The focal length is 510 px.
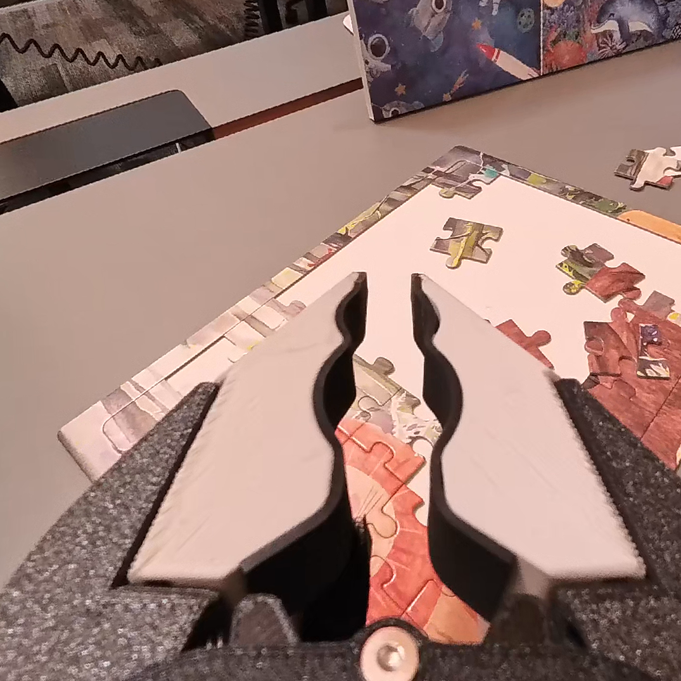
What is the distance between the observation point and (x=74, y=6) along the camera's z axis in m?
3.018

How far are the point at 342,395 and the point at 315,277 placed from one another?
19.1 centimetres

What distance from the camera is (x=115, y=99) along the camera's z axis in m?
0.483

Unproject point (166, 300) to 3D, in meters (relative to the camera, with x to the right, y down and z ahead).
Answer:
(-0.094, -0.023, 0.297)

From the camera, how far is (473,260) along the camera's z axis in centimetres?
27.9

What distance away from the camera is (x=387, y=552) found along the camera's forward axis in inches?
7.45

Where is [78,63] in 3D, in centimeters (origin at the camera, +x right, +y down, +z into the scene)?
(-116.2, -126.6, 245.2)

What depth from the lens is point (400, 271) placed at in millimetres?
283

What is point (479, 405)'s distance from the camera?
3.43 inches

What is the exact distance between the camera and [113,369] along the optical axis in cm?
27.1

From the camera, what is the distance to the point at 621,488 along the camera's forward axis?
0.231ft

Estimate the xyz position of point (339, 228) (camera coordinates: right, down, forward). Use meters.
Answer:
(0.003, -0.070, 0.316)

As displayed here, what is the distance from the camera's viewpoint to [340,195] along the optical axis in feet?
1.110
